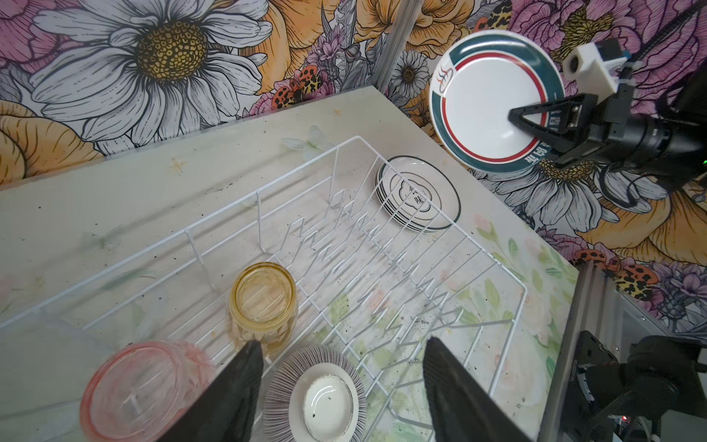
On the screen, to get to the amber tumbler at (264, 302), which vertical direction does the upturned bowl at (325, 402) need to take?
up
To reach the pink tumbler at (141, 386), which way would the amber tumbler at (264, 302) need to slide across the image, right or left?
left
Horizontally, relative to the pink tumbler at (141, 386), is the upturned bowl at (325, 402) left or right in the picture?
right
